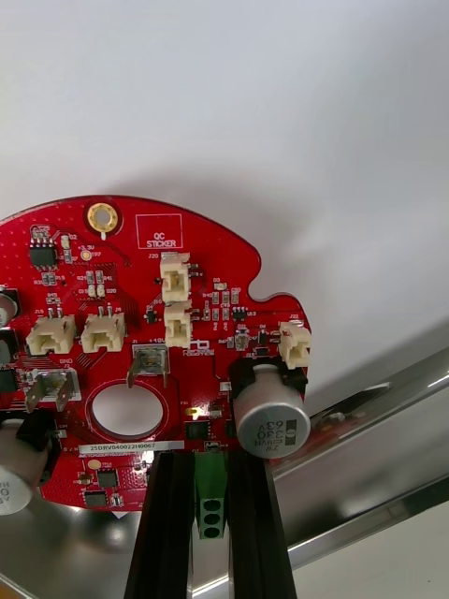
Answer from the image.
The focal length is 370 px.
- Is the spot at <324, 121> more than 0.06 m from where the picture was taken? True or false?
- true
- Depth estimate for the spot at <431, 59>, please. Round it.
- around 0.09 m
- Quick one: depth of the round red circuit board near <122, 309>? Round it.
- around 0.09 m
